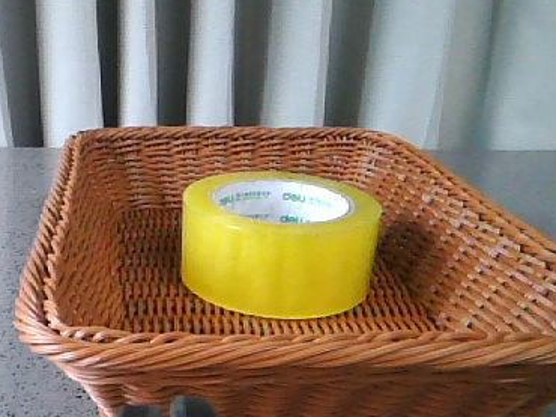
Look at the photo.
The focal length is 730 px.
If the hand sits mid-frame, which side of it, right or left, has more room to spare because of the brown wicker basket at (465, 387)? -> Left
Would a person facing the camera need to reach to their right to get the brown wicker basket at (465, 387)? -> No
